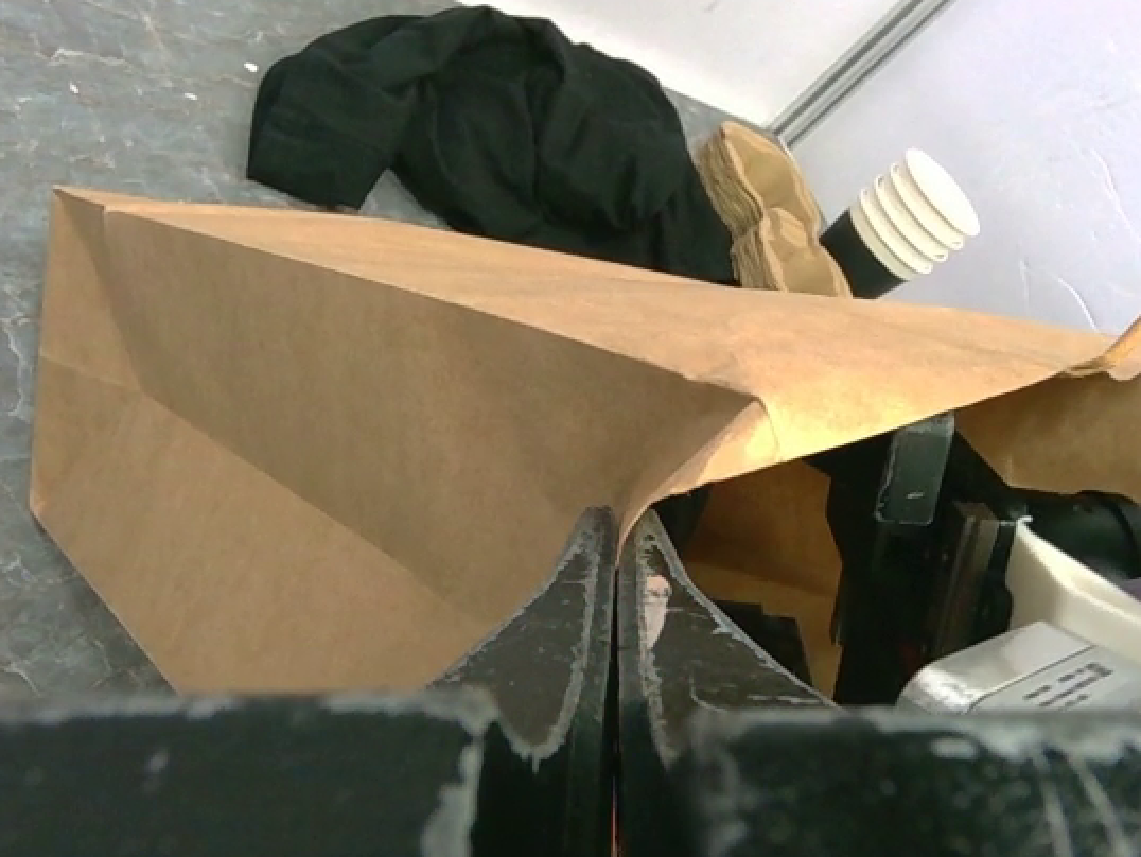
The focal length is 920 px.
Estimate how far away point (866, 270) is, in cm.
77.4
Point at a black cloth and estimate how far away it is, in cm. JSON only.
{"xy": [524, 128], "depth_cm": 58.9}
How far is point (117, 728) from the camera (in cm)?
3.3
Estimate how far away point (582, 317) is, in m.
0.161
